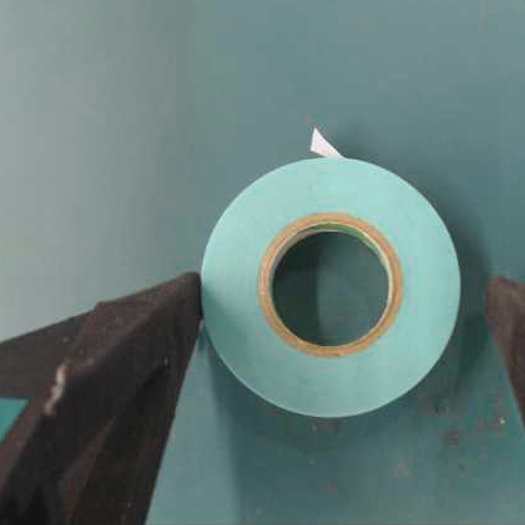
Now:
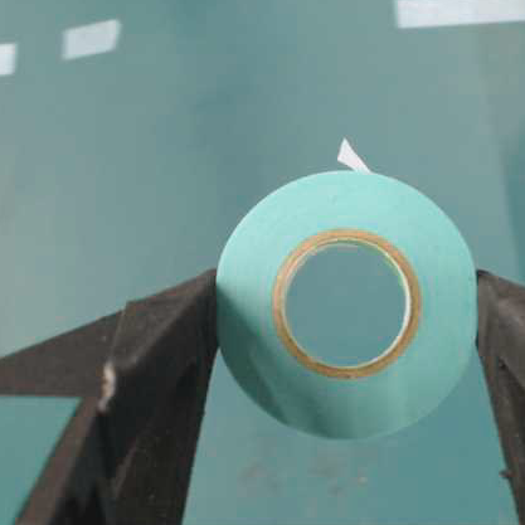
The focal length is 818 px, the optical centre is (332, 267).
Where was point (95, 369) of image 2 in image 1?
on the gripper
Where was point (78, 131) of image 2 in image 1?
out of view
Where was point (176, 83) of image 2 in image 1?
out of view
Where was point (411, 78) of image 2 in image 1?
out of view
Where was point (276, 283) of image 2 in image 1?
moved
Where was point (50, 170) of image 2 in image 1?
out of view
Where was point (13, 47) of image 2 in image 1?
out of view
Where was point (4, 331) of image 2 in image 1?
out of view
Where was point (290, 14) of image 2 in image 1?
out of view
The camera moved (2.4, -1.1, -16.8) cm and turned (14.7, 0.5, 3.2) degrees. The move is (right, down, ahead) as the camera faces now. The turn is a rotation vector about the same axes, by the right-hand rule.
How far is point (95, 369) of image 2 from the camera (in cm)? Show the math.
Match in image 1: it moves with the camera, so can't triangulate
Estimated depth ~ 9.9 cm
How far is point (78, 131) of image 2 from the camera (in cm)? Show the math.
Match in image 1: out of view, so can't triangulate
Estimated depth ~ 39.1 cm
